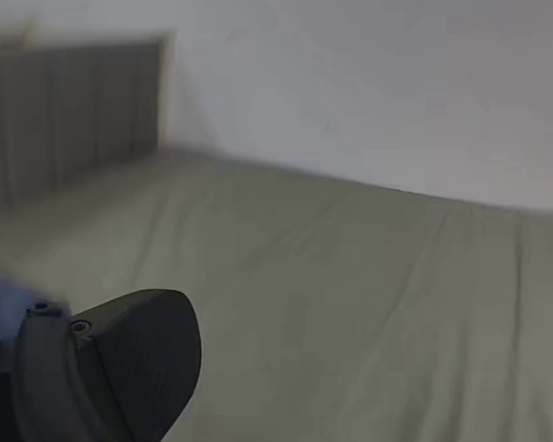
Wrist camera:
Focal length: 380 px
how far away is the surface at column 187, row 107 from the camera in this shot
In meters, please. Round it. That's 1.27 m.
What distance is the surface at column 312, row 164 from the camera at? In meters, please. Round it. It's 1.19 m away.
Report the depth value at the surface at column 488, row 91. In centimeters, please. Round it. Estimated at 90 cm.
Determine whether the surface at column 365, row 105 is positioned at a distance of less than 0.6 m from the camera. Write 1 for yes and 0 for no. 0
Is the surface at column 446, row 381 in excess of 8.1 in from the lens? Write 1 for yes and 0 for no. 1
